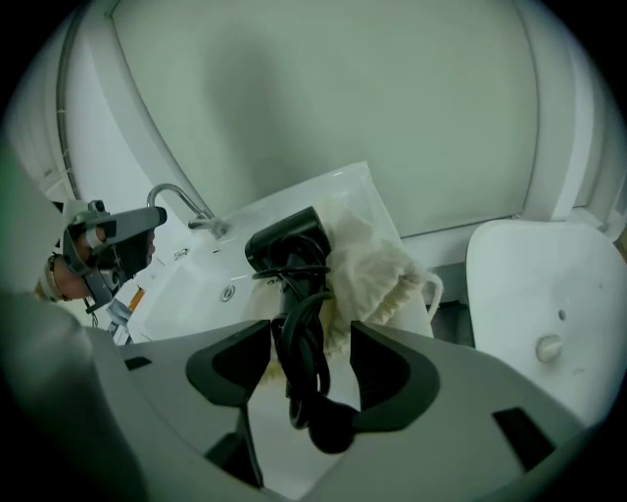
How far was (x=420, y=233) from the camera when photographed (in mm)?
562

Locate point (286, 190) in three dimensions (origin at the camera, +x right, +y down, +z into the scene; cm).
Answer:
(-7.7, -16.8, 40.4)

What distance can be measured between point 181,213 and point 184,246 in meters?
0.19

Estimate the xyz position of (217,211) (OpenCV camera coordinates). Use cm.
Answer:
(-49.2, -19.7, 67.7)

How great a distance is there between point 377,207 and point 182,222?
0.80 m

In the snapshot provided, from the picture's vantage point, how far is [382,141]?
14.61 inches

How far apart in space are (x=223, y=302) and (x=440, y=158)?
35.22 inches

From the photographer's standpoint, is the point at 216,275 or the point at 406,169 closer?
the point at 406,169

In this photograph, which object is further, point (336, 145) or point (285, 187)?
point (285, 187)

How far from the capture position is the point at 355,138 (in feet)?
1.25

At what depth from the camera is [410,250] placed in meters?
0.54

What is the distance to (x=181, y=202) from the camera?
555mm

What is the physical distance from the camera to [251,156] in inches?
18.27

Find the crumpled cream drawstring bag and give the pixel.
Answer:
(381, 264)

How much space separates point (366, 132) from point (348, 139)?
6.1 cm

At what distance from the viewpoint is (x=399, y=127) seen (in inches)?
13.02

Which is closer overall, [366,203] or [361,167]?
[366,203]

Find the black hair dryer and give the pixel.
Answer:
(285,240)

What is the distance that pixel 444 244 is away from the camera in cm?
49.7
